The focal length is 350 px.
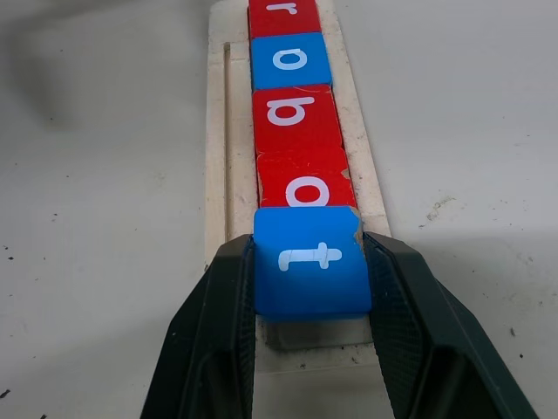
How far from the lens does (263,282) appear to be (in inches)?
3.48

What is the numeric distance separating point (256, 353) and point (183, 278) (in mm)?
34

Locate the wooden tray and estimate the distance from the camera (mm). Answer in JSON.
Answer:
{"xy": [218, 167], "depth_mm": 127}

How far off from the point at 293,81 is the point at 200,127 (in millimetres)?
41

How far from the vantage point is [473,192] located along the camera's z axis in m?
0.121

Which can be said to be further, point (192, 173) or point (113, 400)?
point (192, 173)

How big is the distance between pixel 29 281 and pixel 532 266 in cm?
16.5

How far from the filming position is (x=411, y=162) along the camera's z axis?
127 millimetres

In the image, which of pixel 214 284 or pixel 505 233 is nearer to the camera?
pixel 214 284

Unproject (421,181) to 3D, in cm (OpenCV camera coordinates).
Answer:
(5.3, -1.0, 12.4)

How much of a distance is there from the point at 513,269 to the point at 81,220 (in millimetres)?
148

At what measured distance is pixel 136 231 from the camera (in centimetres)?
12.1

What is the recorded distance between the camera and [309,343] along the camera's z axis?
0.098 metres

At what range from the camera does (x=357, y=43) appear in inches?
6.20

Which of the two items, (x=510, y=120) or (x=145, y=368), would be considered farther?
(x=510, y=120)

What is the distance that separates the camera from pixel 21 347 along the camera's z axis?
105 mm

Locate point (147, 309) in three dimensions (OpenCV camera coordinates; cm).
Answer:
(-4.0, 3.2, 10.8)

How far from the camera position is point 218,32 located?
159 millimetres
